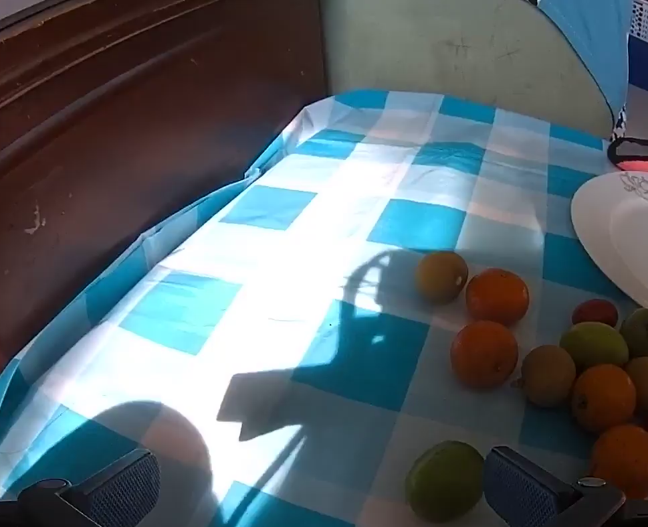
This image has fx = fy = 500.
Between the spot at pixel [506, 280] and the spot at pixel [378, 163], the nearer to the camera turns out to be the spot at pixel [506, 280].
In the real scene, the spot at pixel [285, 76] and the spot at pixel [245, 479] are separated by 0.366 m, point to point.
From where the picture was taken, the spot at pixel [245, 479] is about 0.198 m away.
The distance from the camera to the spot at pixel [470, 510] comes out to 0.178 m.
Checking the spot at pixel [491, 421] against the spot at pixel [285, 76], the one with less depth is the spot at pixel [491, 421].
